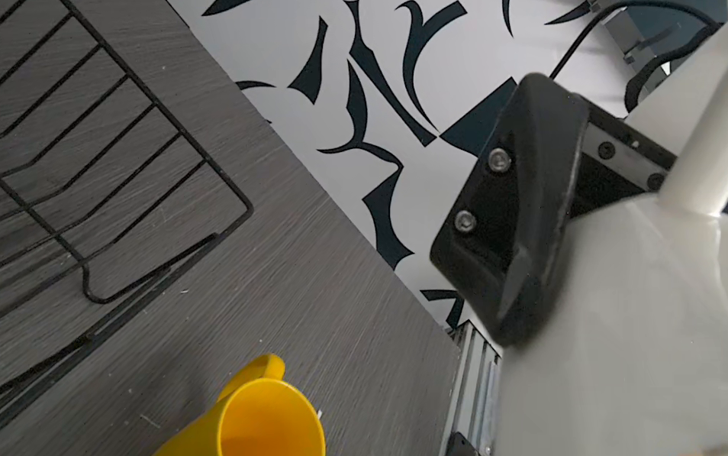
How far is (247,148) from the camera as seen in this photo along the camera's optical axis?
682 millimetres

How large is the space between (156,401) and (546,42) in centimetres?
56.2

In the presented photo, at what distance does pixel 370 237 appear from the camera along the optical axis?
2.761 ft

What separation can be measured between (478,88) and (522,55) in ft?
0.25

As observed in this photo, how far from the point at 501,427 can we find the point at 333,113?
0.72 m

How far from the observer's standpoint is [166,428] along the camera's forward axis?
1.446ft

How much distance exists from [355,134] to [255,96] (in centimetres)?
15.7

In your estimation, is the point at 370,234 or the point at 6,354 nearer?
the point at 6,354

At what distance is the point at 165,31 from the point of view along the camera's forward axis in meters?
0.69

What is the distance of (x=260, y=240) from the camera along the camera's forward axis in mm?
612

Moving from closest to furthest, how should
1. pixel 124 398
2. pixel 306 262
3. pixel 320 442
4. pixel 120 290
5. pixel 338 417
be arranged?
pixel 320 442 < pixel 124 398 < pixel 120 290 < pixel 338 417 < pixel 306 262

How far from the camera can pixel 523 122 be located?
0.422 feet

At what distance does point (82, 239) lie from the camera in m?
0.47

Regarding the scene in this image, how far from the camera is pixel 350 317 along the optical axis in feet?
2.13

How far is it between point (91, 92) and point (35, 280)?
20.4 cm

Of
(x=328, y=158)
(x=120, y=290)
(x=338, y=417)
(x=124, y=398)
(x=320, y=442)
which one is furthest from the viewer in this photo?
(x=328, y=158)

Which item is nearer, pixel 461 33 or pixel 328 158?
pixel 461 33

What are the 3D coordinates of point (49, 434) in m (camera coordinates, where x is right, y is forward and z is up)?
(-0.186, 0.390, -0.118)

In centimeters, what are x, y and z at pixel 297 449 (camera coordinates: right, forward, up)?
(-4.1, 40.5, -14.8)

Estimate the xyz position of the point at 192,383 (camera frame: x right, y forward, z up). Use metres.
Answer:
(-0.129, 0.472, -0.116)

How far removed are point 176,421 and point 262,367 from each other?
0.264 feet

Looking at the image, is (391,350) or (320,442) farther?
(391,350)

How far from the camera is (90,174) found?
51.0 centimetres
